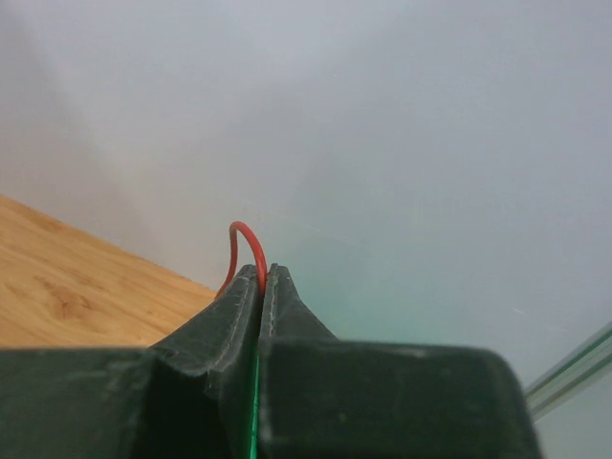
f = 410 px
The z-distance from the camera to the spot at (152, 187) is 0.66 m.
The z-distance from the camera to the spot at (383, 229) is 0.56 m.
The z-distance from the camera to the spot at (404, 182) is 0.51 m.
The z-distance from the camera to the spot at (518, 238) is 0.51 m.
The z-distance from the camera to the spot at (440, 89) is 0.43 m.
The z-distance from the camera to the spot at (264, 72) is 0.48 m.
